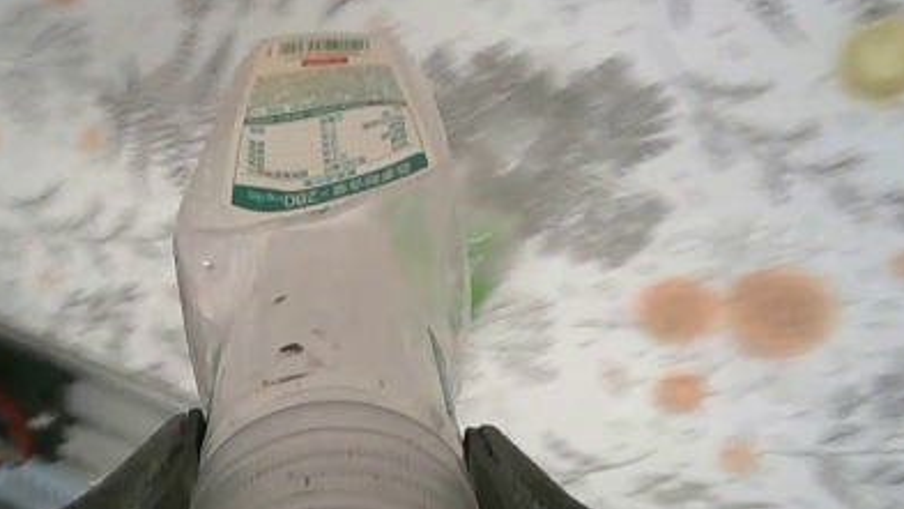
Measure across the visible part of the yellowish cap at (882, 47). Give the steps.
True span ≈ 2.9 cm
Edges: (872, 22), (903, 94)
Apparent span = sqrt((903 - 872)^2 + (94 - 22)^2) = 78 px
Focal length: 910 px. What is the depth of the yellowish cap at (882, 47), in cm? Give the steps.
Depth = focal length * true span / apparent span = 910 * 2.9 / 78 = 33.8 cm
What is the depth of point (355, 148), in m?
0.18
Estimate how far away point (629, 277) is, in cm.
40.1
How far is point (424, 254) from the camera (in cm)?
16.8
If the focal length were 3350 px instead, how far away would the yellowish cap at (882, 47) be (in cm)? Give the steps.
Depth = focal length * true span / apparent span = 3350 * 2.9 / 78 = 124.6 cm
